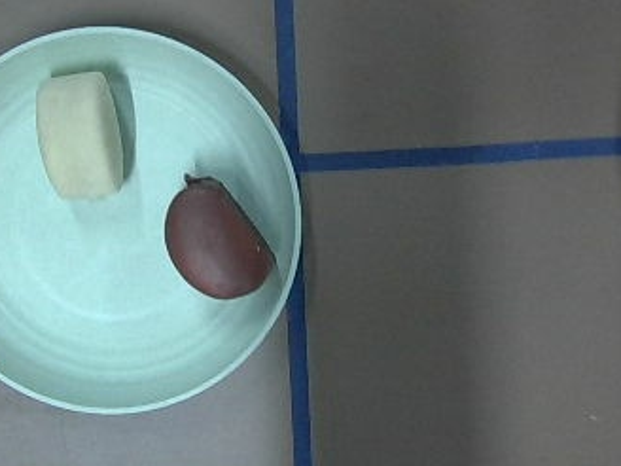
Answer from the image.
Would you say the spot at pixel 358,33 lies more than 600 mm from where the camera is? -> No.
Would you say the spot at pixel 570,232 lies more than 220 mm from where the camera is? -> Yes.
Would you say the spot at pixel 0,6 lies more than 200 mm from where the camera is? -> Yes.
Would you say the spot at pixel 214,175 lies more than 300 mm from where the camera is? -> Yes.
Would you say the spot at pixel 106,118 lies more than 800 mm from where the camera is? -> No.
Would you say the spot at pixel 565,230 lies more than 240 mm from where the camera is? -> Yes.
